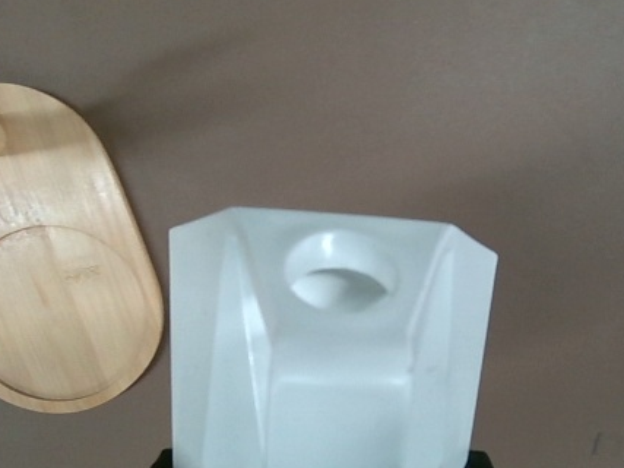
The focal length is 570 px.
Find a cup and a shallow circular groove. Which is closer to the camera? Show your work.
Cup: at (330, 420), depth ≈ 11.3 cm
Shallow circular groove: at (59, 310), depth ≈ 38.0 cm
Depths: 11.3 < 38.0
Closer: cup
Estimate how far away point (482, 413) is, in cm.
44.8
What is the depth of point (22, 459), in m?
0.398
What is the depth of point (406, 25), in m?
0.394
